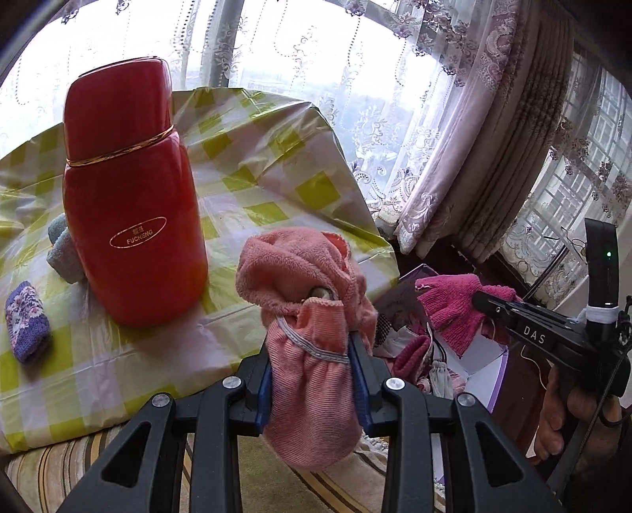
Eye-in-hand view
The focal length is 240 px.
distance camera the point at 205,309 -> 23.3 cm
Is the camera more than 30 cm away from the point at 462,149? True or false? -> true
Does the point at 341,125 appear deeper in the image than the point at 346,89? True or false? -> true
